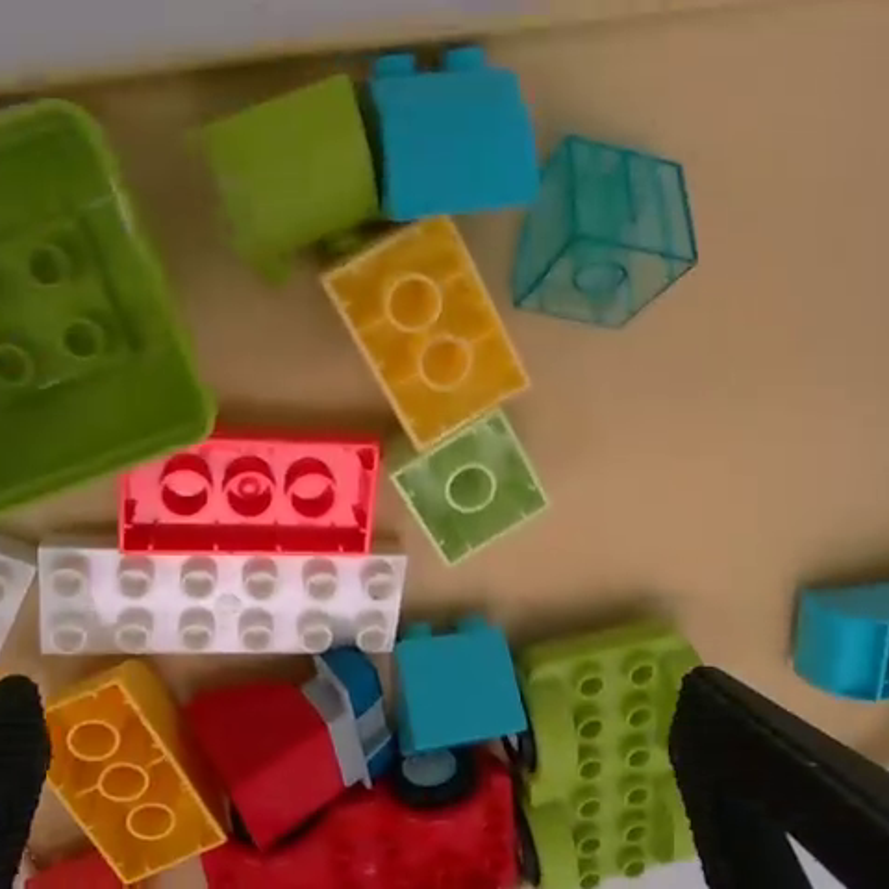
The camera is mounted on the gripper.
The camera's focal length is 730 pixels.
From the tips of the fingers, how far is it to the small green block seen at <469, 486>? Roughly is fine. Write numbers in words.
ten centimetres
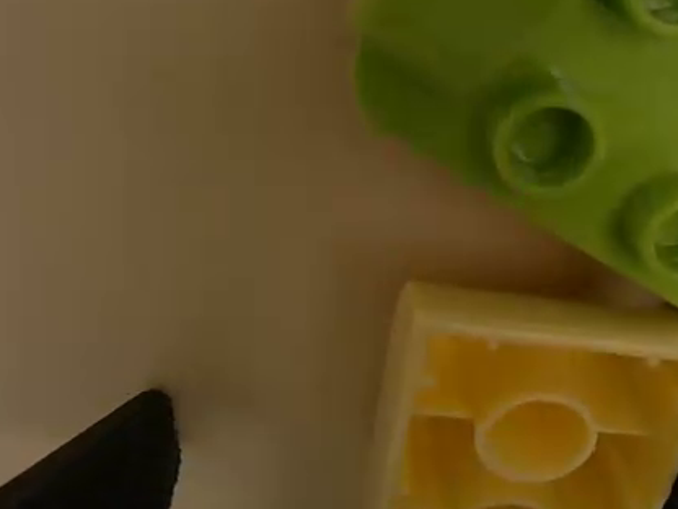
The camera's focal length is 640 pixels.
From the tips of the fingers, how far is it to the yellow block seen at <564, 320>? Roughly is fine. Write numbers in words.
four centimetres
